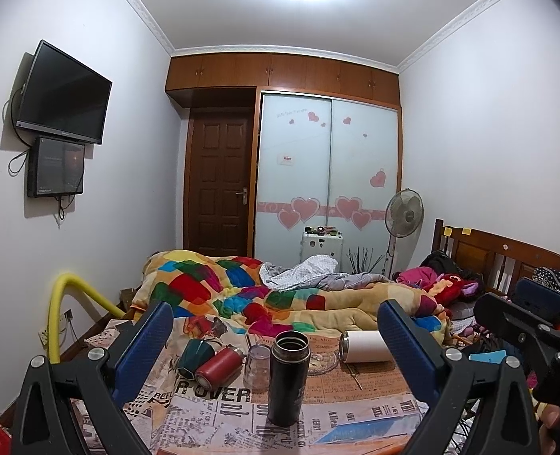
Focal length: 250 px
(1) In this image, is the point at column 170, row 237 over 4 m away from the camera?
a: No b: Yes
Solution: a: No
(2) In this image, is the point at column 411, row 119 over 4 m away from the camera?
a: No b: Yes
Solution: a: No
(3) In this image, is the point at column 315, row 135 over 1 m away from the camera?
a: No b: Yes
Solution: b: Yes
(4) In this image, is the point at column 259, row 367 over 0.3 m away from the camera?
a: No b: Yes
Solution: b: Yes
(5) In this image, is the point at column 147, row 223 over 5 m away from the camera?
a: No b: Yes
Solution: a: No
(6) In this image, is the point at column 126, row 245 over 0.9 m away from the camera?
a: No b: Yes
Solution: b: Yes
